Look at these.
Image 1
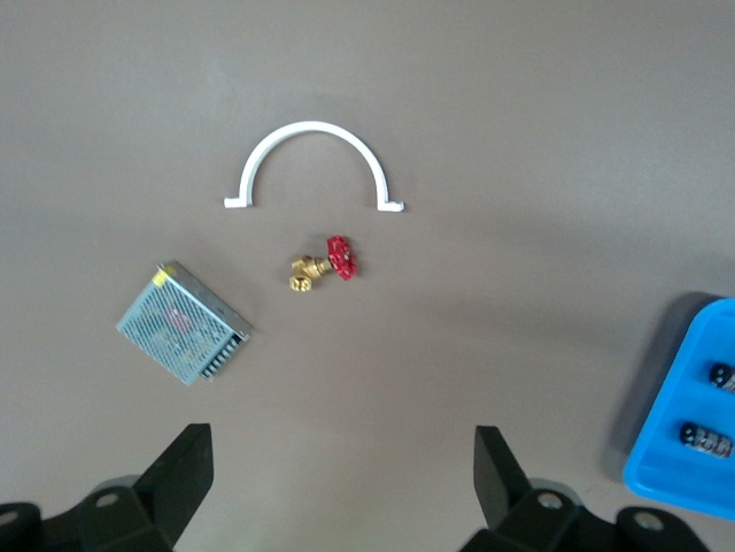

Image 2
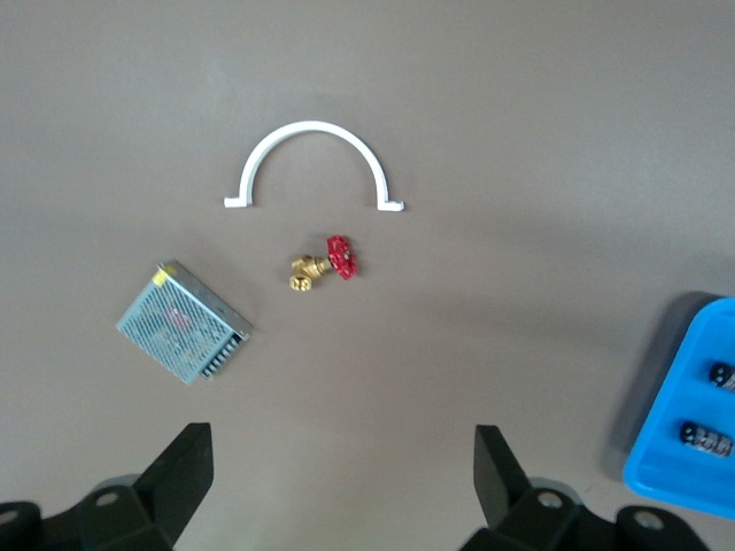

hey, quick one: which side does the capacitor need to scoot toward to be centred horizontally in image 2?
Left
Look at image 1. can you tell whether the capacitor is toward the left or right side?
Right
